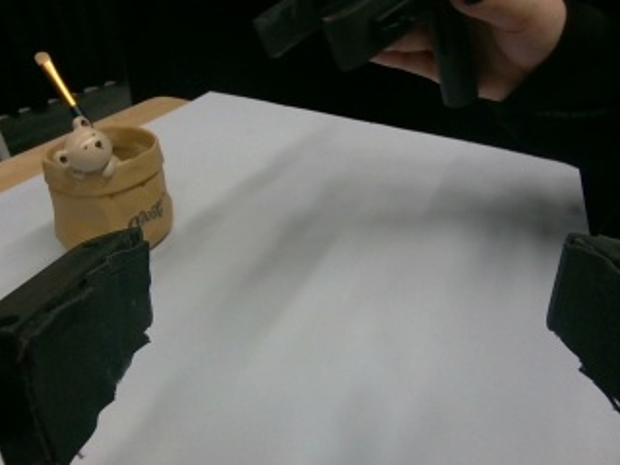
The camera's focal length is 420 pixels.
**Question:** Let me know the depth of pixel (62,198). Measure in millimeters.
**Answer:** roughly 281 mm

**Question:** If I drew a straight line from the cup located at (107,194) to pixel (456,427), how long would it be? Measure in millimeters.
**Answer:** roughly 254 mm

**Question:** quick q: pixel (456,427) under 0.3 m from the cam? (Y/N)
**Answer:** Y

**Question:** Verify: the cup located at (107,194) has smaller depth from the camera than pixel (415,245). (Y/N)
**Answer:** Y

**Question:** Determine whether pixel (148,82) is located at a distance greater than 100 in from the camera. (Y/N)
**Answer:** N

